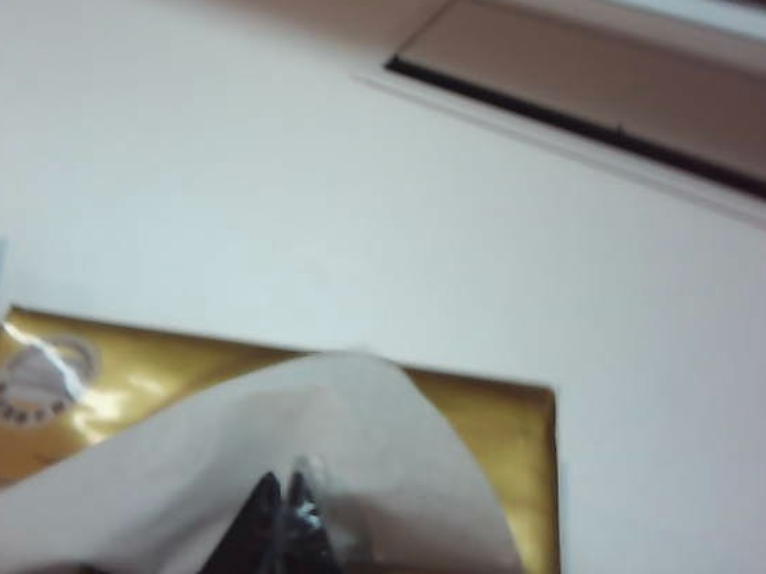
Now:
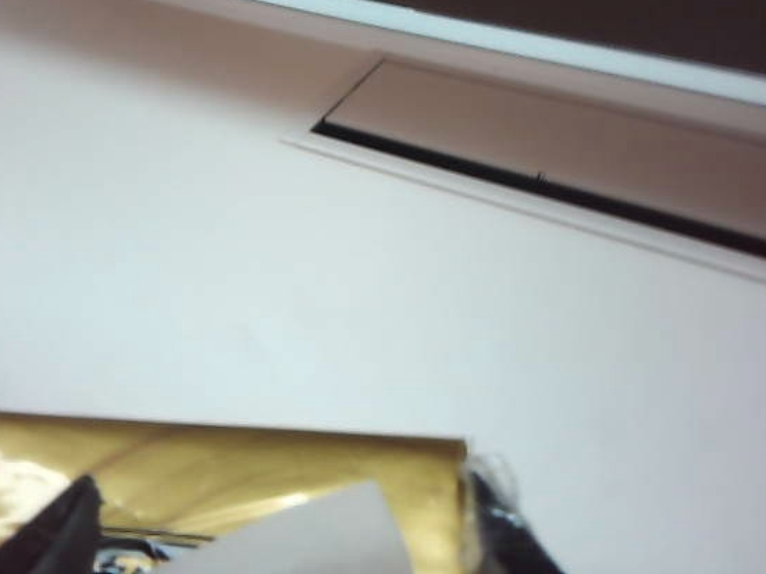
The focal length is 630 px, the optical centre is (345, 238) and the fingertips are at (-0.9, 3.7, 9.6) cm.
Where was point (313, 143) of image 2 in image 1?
[388, 81]
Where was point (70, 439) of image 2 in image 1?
[178, 352]
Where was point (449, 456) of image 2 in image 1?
[538, 401]
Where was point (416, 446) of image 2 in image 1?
[506, 390]
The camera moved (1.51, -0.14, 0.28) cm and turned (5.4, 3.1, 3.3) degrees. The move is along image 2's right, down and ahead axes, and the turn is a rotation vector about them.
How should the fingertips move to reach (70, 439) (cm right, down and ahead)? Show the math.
Match in image 1: (178, 352)
Lens distortion: small
With the camera's turn undone = (178, 352) rotated by (-5.4, -3.1, -3.3) degrees = (146, 428)
Parallax in x = 146 - 70 = 76 px
Pixels from centre = 146 - 345 = -199 px
Depth = (focal length * move right - pixels from centre * move ahead) / parallax = (630 * 1.51 - (-199) * 0.28) / 76 = (951.3 - (-55.72)) / 76 = 1007.02 / 76 = 13.3 cm
Right of the camera = (x - centre x) * depth / focal length = (70 - 345) * 13.3 / 630 = -5.8 cm
Down from the camera = (y - centre y) * depth / focal length = (439 - 238) * 13.3 / 630 = 4.2 cm
Offset = (right, down, depth) - fingertips = (-5.8, 4.2, 13.3) - (-0.9, 3.7, 9.6) = (-4.9, 0.5, 3.7) cm
If I closed now, would that point be between the fingertips? no
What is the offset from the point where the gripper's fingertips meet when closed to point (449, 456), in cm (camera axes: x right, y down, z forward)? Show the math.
Match in image 1: (538, 401)
Lens distortion: small
With the camera's turn undone = (538, 401) rotated by (-5.4, -3.1, -3.3) degrees = (517, 452)
Parallax in x = 517 - 449 = 68 px
Pixels from centre = 517 - 345 = 172 px
Depth = (focal length * move right - pixels from centre * move ahead) / parallax = (630 * 1.51 - 172 * 0.28) / 68 = (951.3 - 48.16) / 68 = 903.14 / 68 = 13.3 cm
Right of the camera = (x - centre x) * depth / focal length = (449 - 345) * 13.3 / 630 = 2.2 cm
Down from the camera = (y - centre y) * depth / focal length = (456 - 238) * 13.3 / 630 = 4.6 cm
Offset = (right, down, depth) - fingertips = (2.2, 4.6, 13.3) - (-0.9, 3.7, 9.6) = (3.1, 0.9, 3.7) cm
If I closed now, would that point be between the fingertips? no
